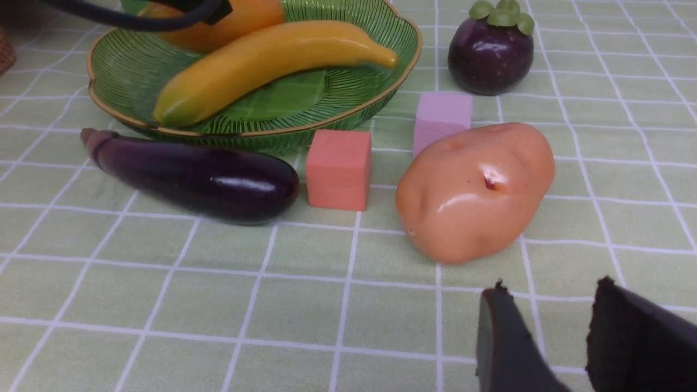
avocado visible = no
